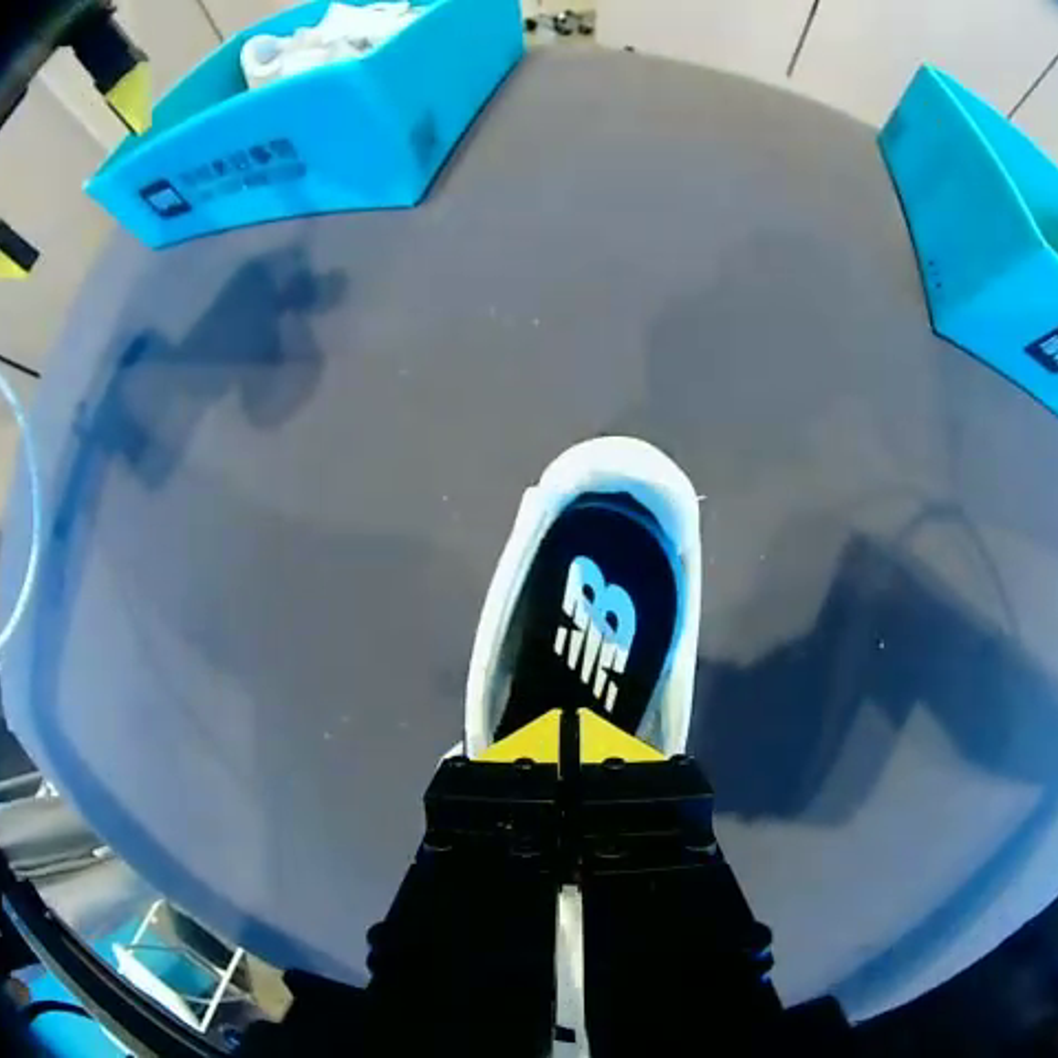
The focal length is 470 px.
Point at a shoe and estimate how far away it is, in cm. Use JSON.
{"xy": [591, 611], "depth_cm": 14.9}
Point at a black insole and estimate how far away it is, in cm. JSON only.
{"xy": [611, 574], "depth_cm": 14.4}
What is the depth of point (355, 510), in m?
0.243
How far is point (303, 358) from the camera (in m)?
0.252
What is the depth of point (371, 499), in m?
0.244
